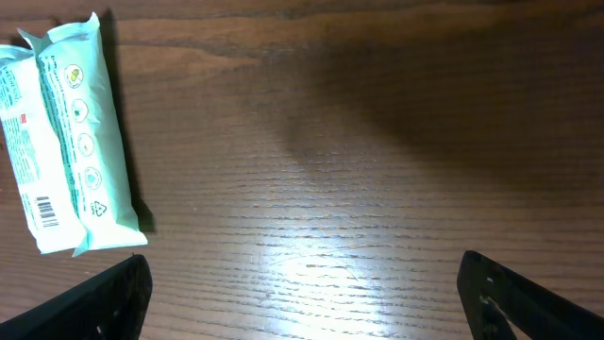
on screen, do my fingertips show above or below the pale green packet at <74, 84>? below
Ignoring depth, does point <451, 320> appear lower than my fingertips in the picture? yes
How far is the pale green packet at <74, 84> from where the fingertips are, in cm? 16.4 cm
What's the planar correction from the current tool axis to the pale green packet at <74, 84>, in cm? left: 12.4 cm, then up: 4.4 cm
